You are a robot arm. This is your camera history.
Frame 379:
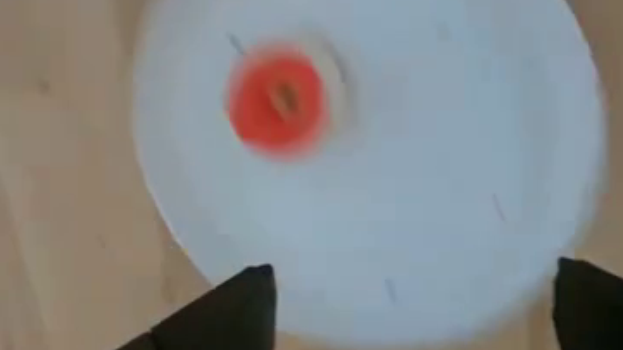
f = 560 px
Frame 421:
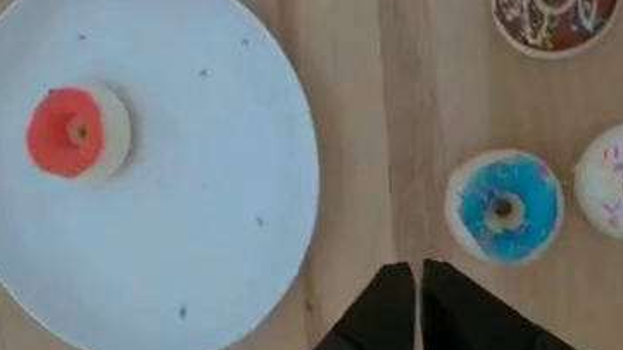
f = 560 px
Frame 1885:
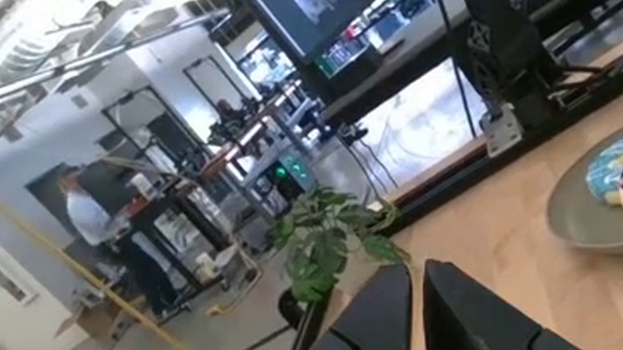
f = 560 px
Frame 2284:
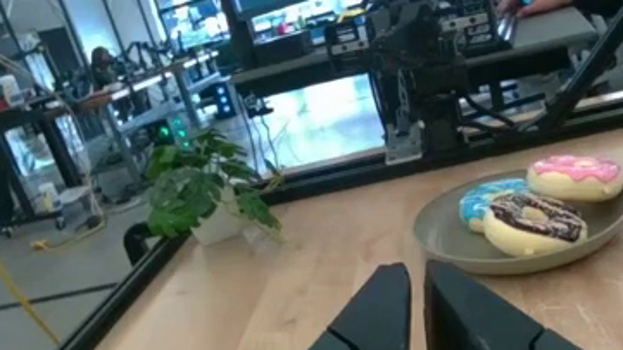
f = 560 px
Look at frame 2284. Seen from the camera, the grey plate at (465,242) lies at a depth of 19.6 inches.
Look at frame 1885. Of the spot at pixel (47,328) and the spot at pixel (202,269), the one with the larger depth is the spot at pixel (47,328).
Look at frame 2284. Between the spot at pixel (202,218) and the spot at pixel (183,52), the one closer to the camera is the spot at pixel (202,218).
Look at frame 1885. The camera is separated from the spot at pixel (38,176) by 200.8 inches.
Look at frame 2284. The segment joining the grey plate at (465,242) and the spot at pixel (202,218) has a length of 12.0 inches.
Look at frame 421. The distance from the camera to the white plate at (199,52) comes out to 10.7 inches.
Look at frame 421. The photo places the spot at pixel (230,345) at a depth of 10.9 inches.
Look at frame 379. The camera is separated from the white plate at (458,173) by 9.1 inches.
